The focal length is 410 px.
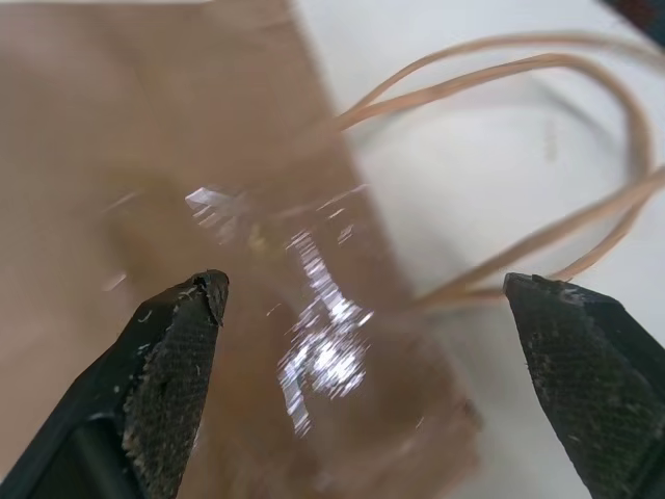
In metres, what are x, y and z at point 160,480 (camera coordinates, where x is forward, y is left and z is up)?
(0.066, 0.028, -0.037)

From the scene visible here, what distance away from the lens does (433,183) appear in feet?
0.500

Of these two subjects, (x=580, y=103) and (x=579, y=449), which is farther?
(x=580, y=103)

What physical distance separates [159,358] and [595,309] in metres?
0.076

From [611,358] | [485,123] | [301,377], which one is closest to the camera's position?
[611,358]

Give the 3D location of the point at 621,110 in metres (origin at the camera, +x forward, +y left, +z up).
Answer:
(0.137, -0.098, 0.048)

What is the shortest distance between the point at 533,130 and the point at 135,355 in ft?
0.471

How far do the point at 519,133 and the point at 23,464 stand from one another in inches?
6.26

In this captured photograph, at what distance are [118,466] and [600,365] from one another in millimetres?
76

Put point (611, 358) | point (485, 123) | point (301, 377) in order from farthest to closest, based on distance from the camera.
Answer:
1. point (485, 123)
2. point (301, 377)
3. point (611, 358)

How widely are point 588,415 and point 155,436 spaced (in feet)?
0.239

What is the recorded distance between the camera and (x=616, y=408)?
64mm

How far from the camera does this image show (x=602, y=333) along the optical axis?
0.068 metres

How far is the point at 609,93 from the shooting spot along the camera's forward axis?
0.453 ft

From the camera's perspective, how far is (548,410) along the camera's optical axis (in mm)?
84

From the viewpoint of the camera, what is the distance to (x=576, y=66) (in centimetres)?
14.3

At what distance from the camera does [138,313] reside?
7.5 centimetres

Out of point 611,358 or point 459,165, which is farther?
point 459,165

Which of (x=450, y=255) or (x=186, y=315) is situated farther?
(x=450, y=255)

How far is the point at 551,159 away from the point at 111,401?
0.147m

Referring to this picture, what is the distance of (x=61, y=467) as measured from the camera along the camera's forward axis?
5.4 centimetres

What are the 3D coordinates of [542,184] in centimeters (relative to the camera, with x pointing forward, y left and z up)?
(14.2, -7.3, 2.4)

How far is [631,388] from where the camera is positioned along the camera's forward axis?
0.199ft
